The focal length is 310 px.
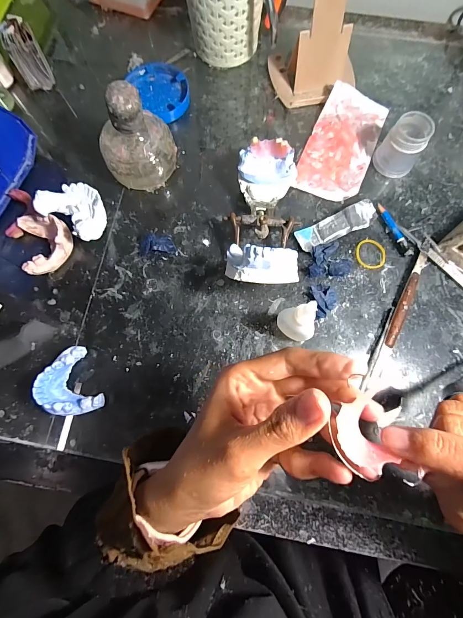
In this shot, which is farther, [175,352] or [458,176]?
[458,176]

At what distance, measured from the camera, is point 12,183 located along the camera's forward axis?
0.343 metres

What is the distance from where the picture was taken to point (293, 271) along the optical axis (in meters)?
0.257

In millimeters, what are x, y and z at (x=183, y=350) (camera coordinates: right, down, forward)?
(-48, 41, 306)

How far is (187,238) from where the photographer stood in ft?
1.100

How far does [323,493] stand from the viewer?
27.2 cm

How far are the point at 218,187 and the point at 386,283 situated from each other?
0.211 m

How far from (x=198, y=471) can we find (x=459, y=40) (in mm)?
603

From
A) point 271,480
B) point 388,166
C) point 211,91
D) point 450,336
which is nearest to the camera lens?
point 271,480

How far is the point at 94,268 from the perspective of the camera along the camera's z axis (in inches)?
12.89

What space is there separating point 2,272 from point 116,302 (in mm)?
146

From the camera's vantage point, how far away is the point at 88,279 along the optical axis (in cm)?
32.4

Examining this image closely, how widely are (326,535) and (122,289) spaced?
0.968 ft

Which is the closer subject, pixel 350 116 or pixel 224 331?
pixel 224 331

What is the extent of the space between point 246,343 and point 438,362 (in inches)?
7.36

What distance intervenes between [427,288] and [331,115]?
0.231 metres

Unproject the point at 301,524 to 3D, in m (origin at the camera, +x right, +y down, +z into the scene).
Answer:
(0.061, 0.188, 0.268)

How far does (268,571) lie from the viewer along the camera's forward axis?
283 millimetres

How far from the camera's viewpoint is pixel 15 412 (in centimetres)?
29.3

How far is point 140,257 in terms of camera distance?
0.331 meters

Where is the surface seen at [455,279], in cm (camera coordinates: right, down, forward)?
(23.2, -3.1, 31.9)

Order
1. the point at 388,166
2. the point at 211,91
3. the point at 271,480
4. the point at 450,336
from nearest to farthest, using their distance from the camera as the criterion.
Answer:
the point at 271,480, the point at 450,336, the point at 388,166, the point at 211,91
